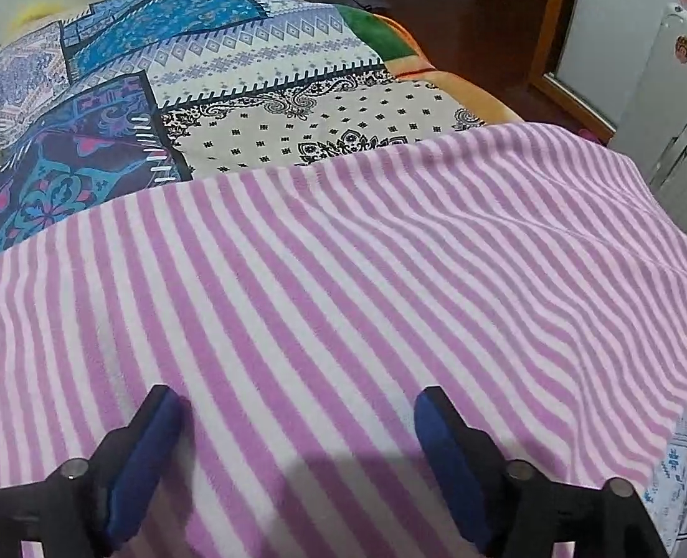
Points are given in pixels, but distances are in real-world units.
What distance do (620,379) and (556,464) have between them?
7.1 cm

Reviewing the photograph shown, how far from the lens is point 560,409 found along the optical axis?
0.426ft

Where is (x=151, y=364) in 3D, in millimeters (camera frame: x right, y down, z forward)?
(-66, 29, 117)

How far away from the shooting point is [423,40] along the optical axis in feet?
4.40

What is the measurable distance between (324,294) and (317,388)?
4.0 cm

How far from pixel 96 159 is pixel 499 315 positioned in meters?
0.28

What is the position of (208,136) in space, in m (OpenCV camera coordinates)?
(-0.100, -0.110, 0.265)

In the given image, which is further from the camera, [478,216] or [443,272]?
[478,216]

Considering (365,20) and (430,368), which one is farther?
(365,20)

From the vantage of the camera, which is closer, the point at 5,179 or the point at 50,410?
the point at 50,410

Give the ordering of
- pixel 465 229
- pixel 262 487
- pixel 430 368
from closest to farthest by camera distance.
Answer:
1. pixel 262 487
2. pixel 430 368
3. pixel 465 229

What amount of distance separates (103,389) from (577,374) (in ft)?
0.63

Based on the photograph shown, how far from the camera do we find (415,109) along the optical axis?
0.950 ft

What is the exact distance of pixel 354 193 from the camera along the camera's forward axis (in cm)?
20.5

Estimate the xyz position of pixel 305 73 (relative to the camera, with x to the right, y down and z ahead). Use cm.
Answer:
(-3.1, -19.5, 32.4)

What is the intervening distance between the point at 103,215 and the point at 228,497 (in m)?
0.14

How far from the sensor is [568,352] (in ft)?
0.49

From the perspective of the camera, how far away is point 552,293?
0.577 ft

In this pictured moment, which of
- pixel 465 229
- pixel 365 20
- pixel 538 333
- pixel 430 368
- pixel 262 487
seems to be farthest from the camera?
pixel 365 20

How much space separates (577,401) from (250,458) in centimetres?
13.2

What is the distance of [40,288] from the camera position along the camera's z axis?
13.3 centimetres

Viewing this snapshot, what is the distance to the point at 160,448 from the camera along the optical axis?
86 millimetres

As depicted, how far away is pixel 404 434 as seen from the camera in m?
0.11
